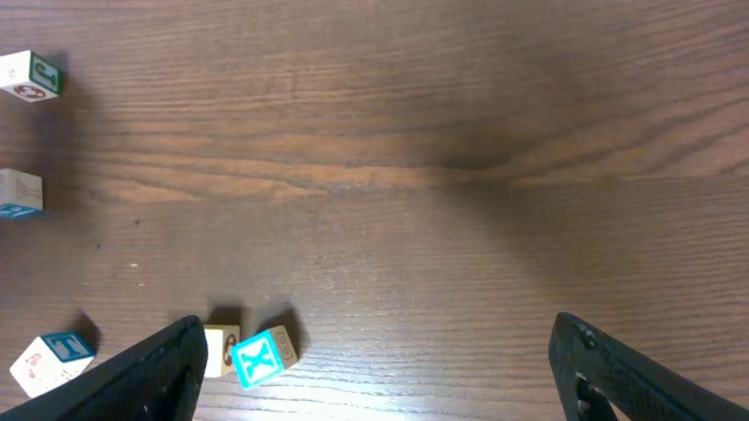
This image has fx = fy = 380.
[request] Which way should the gripper move sideways to bump into the blue-topped block at column 66, row 344, right or left, from the camera's view?
A: left
B: right
[reply] A
[request] Pick the item nearer the photo's right edge: the paw-print block at column 263, row 356 or the blue-topped block at column 66, row 344?
A: the blue-topped block
B: the paw-print block
[reply] B
